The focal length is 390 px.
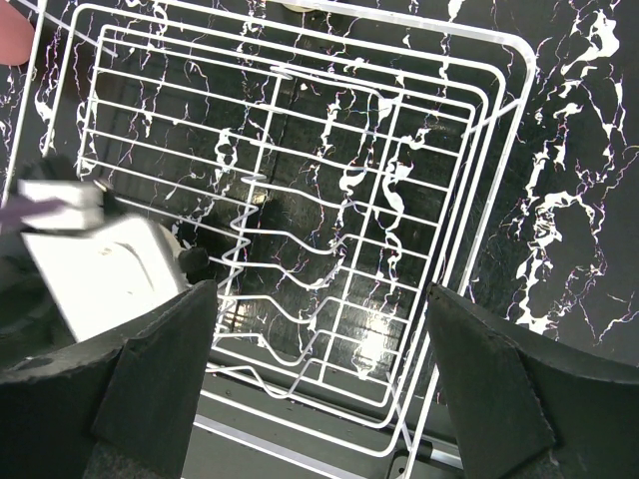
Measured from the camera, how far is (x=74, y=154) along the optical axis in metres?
0.42

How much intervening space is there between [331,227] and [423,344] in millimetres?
138

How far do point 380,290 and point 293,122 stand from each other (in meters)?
0.18

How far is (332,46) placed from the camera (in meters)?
0.37

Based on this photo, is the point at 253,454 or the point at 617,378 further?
the point at 253,454

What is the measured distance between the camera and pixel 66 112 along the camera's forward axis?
418 millimetres

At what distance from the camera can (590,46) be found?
1.080 ft

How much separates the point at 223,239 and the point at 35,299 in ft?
0.67

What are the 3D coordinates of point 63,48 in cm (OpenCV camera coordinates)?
(-27.9, -21.0, 41.5)

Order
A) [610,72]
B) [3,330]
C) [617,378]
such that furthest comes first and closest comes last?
[610,72] > [3,330] > [617,378]

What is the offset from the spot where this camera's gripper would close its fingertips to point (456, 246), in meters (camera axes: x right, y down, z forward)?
(0.101, -0.017, 0.142)

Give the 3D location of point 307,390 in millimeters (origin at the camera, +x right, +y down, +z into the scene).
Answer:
(-16, 145, 386)

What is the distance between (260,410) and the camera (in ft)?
1.29

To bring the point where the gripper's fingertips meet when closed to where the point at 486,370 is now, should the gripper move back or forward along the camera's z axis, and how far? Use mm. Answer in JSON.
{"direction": "back", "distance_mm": 56}

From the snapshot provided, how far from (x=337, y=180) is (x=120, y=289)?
243 mm

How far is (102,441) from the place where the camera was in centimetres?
7.5

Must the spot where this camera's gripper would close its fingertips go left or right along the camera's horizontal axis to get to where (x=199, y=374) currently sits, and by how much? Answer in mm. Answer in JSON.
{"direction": "left", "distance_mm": 40}

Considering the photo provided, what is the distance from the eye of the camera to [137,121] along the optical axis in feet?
1.32

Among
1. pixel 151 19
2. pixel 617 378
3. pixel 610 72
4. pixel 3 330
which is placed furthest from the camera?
pixel 151 19

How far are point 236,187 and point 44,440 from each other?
13.45 inches

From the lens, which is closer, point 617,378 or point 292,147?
point 617,378

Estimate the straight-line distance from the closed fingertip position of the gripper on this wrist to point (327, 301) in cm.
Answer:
23.2

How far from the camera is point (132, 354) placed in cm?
8.6

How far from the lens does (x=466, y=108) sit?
348 millimetres

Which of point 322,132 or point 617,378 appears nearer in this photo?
point 617,378

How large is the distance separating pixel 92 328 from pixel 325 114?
0.912ft

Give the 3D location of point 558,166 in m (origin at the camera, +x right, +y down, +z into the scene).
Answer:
(0.205, -0.068, 0.338)
